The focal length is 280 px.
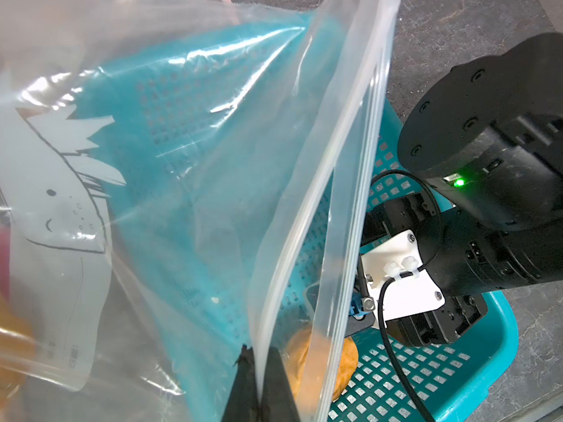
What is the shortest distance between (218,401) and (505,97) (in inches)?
10.89

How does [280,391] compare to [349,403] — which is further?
[349,403]

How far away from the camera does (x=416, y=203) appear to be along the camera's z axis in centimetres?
21.9

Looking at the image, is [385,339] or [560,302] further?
[560,302]

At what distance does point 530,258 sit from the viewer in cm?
16.0

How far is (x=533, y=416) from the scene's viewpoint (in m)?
0.364

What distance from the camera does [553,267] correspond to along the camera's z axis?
155 mm

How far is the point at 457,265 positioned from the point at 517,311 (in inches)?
11.89

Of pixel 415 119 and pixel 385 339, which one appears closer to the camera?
pixel 415 119

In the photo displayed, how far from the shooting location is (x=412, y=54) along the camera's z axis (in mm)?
477

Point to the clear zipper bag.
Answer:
(163,185)

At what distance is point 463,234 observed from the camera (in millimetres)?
187

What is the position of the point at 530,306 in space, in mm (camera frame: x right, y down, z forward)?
(331, 119, 409)

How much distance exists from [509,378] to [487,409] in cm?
5.1

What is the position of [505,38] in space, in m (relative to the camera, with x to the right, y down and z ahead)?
(0.415, -0.302, 0.559)

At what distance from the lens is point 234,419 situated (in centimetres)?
6.8

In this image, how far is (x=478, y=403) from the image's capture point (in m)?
0.252

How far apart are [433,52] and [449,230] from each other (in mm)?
422
